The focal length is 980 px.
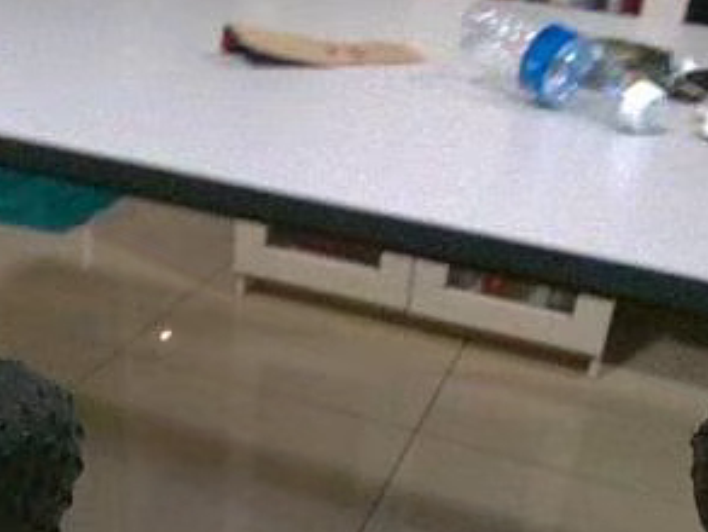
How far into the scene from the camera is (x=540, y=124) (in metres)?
0.608

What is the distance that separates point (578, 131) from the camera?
0.599m

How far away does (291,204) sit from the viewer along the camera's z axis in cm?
46.4

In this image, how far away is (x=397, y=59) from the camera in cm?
74.3

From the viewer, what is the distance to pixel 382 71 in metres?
0.710

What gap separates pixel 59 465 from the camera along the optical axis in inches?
3.75

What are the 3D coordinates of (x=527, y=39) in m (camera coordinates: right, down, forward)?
(0.116, -0.150, 0.668)

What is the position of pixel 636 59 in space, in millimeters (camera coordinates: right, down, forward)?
(196, -142, 694)

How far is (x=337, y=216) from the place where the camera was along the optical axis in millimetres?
457

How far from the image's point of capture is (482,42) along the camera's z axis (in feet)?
2.271

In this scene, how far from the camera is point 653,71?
691mm
